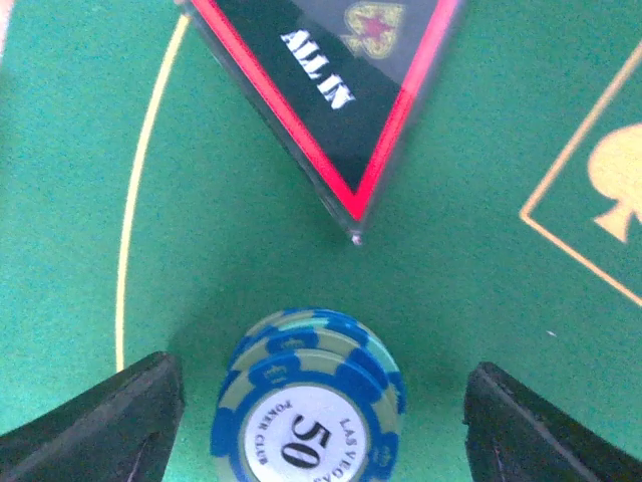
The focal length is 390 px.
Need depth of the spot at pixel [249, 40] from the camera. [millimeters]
The camera's distance to the spot at pixel [249, 40] comes out to 80 millimetres.
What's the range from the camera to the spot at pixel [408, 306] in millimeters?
The estimated depth of the spot at pixel [408, 306] from the camera is 97 millimetres.
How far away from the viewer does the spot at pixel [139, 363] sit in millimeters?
Relative to the camera, the spot at pixel [139, 363] sits at a depth of 82 millimetres.
